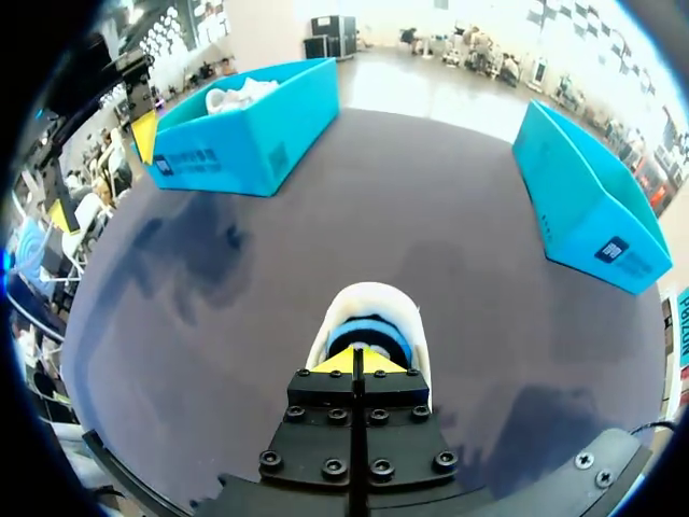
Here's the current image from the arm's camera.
<question>Out of the spot at pixel (472, 171) and the spot at pixel (271, 371), which is closer in?</question>
<answer>the spot at pixel (271, 371)</answer>
<question>Quick check: how far is the spot at pixel (199, 320) from the spot at pixel (431, 279)? No need to be exact.</question>
<answer>0.27m</answer>
<question>From this vantage point, how far off is the spot at pixel (498, 334)? No need to be exact.</question>
<answer>0.20m</answer>
<question>Which is nearer to us in this shot, the spot at pixel (213, 185) or the spot at pixel (431, 279)?</question>
<answer>the spot at pixel (431, 279)</answer>
<question>From where this photo was taken, how far away is the spot at pixel (196, 147)? No need to be exact.</question>
<answer>0.23m</answer>
<question>Checking: how far is the spot at pixel (213, 185) from the spot at pixel (271, 371)? No need to be exact.</question>
<answer>0.30m</answer>
